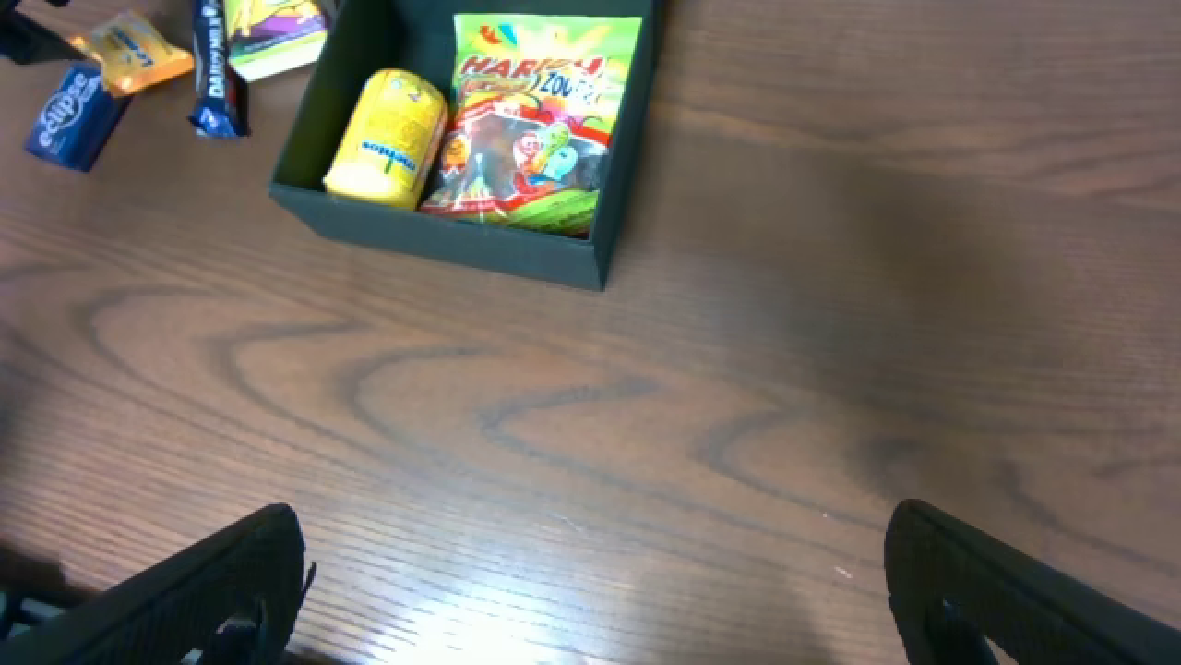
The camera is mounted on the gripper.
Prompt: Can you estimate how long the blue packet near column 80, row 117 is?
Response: 7.0 cm, roughly.

